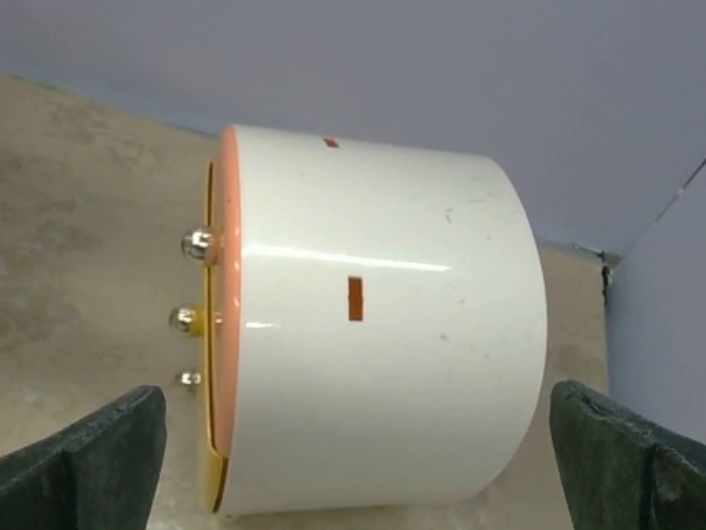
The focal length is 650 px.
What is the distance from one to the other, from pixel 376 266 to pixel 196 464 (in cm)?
26.0

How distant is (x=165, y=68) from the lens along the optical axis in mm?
714

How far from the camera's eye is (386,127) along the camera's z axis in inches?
28.14

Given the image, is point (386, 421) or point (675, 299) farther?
point (675, 299)

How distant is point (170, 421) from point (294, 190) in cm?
26.1

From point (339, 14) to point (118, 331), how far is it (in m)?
0.357

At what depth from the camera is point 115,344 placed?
54.3cm

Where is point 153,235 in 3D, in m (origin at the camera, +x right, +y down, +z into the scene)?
(-0.190, -0.028, 0.628)

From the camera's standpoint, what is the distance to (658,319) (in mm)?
657

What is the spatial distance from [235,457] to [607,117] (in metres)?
0.520

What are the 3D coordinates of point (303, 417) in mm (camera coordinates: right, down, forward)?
(-24, 75, 314)

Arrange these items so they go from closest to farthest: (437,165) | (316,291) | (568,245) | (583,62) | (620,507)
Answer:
(620,507)
(316,291)
(437,165)
(583,62)
(568,245)

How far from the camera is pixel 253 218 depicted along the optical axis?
32.0 centimetres

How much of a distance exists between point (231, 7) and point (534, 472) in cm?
51.9

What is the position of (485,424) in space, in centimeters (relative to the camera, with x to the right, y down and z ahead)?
(7.1, 8.6, 34.4)

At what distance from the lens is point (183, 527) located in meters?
0.459

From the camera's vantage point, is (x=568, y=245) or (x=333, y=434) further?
(x=568, y=245)

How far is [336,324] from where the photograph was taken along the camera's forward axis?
312 mm

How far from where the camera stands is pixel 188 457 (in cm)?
49.3

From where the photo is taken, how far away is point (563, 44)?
24.24 inches

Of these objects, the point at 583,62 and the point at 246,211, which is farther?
the point at 583,62

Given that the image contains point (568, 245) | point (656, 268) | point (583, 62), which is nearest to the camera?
point (583, 62)

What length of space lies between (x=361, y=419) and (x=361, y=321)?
51 millimetres
